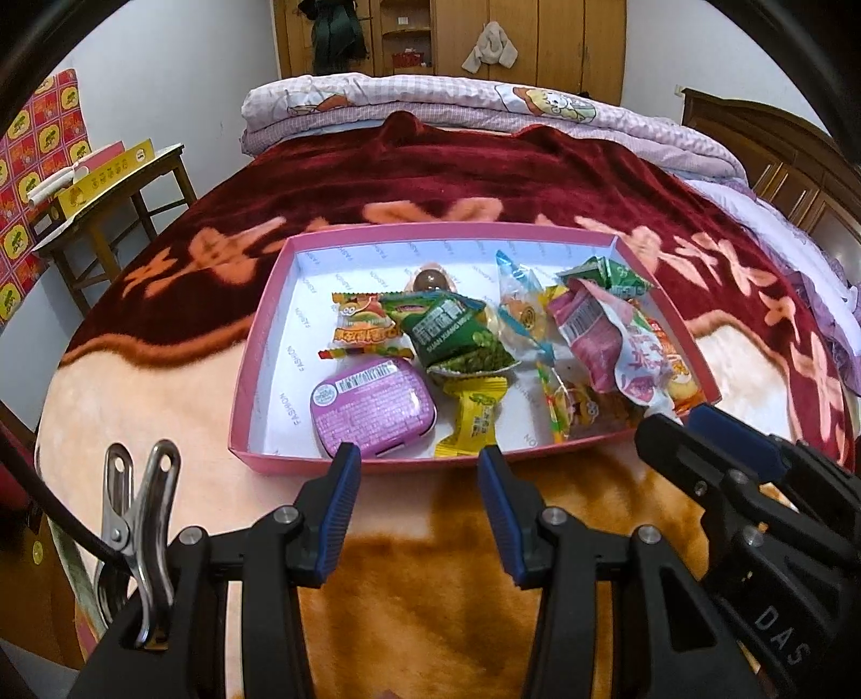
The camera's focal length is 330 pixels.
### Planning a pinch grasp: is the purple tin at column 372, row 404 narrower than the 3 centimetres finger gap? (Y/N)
N

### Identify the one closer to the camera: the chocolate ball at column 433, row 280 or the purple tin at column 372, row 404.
purple tin

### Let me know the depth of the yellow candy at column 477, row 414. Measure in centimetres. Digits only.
15.2

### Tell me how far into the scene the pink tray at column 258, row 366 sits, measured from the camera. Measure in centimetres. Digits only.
17.1

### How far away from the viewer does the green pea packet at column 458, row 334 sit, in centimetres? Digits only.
15.6

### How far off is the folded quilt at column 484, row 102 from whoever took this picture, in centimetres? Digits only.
71.4

